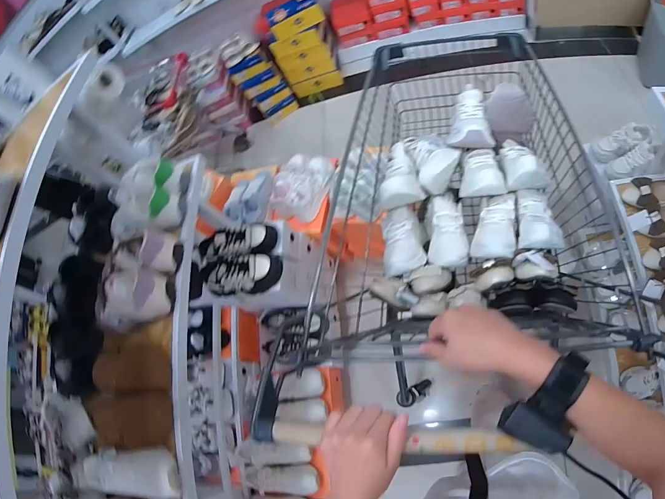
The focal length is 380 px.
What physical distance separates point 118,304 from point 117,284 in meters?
0.040

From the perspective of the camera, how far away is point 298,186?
120.2 centimetres

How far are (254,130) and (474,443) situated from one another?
1933mm

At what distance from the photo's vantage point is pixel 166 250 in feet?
2.245

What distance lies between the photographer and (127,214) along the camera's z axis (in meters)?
0.740

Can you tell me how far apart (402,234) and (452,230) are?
0.104m

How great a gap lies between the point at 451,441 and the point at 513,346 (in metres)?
0.117

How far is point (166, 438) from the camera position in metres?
0.592

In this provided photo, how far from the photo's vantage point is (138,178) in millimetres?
759

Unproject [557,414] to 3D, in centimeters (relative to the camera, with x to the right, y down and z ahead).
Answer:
(19.6, 14.9, 27.3)

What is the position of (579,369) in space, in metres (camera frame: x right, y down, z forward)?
(0.214, 0.106, 0.271)

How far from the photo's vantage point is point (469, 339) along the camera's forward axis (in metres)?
0.338

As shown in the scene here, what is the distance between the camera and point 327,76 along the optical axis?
6.140 ft

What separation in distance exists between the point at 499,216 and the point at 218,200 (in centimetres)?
95.0

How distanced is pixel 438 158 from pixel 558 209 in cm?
27.8

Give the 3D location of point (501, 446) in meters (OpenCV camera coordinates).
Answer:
(0.159, 0.194, 0.310)

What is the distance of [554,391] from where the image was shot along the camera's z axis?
27.3 cm

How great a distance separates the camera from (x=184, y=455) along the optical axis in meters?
0.589
